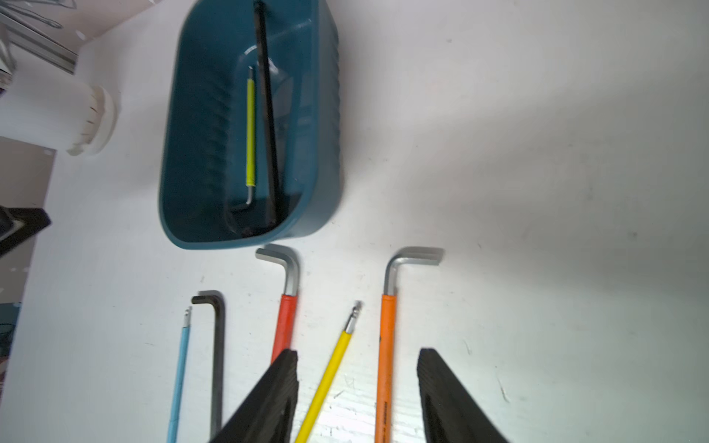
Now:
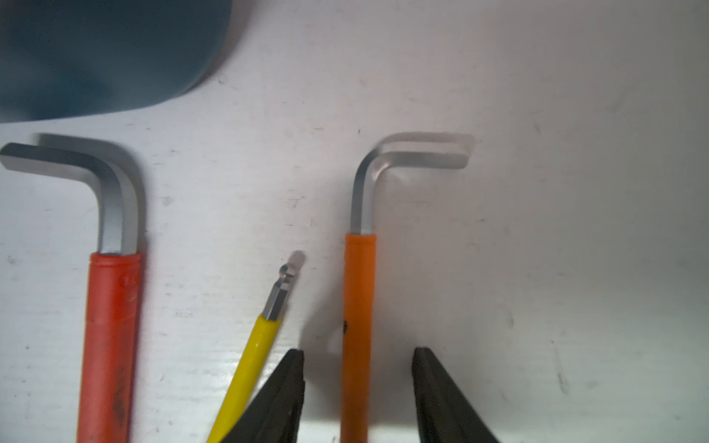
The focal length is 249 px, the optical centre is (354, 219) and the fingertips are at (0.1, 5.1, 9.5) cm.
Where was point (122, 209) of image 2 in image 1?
[293, 276]
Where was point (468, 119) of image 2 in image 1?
[441, 241]
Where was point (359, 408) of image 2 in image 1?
[387, 383]
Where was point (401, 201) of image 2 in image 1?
[409, 279]
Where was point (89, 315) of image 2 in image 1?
[278, 320]
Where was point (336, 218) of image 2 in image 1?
[378, 286]
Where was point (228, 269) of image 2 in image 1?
[330, 306]
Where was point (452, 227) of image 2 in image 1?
[435, 294]
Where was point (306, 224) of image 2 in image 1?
[365, 288]
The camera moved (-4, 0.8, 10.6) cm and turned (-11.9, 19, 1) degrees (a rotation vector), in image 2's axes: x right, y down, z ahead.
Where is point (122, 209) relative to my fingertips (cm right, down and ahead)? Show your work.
Match in image 1: (293, 276)
Lens distortion: small
Corrected for the turn = (293, 276) rotated by (11.9, -19, -1) degrees = (198, 229)
Shift in x = 198 - 122 = 76 px
Pixels from centre = 198 - 354 = -156 px
Depth = (focal length · move right - pixels from centre · move ahead) / shift = (249 · (-4) - (-156) · 10.6) / 76 = (-996 - (-1653.6)) / 76 = 657.6 / 76 = 8.7 cm
Right of the camera = (x - centre x) · depth / focal length = (122 - 354) · 8.7 / 249 = -8.1 cm
Down from the camera = (y - centre y) · depth / focal length = (209 - 219) · 8.7 / 249 = -0.3 cm
From the fingertips = (right, down, depth) - fingertips = (-8.1, -0.3, 8.7) - (0.1, 5.1, 9.5) = (-8.2, -5.4, -0.8) cm
Between the fingers? no
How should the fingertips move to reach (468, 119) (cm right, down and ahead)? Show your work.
Match in image 1: (441, 241)
Lens distortion: small
Corrected for the turn = (441, 241) rotated by (11.9, -19, -1) degrees = (355, 188)
Shift in x = 355 - 468 = -113 px
Pixels from centre = 355 - 354 = 1 px
Depth = (focal length · move right - pixels from centre · move ahead) / shift = (249 · (-4) - 1 · 10.6) / (-113) = (-996 - 10.6) / (-113) = -1006.6 / (-113) = 8.9 cm
Right of the camera ≈ 4.1 cm
Down from the camera ≈ -3.4 cm
From the fingertips = (right, down, depth) - fingertips = (4.1, -3.4, 8.9) - (0.1, 5.1, 9.5) = (4.0, -8.5, -0.6) cm
Between the fingers? no
